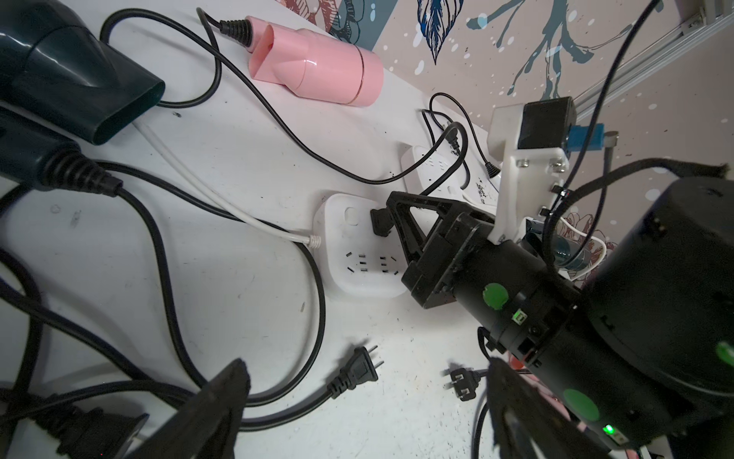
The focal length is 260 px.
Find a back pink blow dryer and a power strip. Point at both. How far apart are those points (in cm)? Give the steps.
Back pink blow dryer: pixel (322, 67), depth: about 28.9 cm
Power strip: pixel (360, 260), depth: about 24.0 cm
Gap in the image plane: about 20.1 cm
Depth gap = 28.9 - 24.0 = 4.9 cm
Distance = sqrt(gap in the image plane^2 + depth gap^2) = sqrt(20.1^2 + 4.9^2) = 20.7 cm
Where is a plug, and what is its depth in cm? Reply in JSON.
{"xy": [465, 378], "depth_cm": 27.4}
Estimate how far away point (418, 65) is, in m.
0.55
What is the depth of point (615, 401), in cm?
11.9
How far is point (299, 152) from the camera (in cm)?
28.8
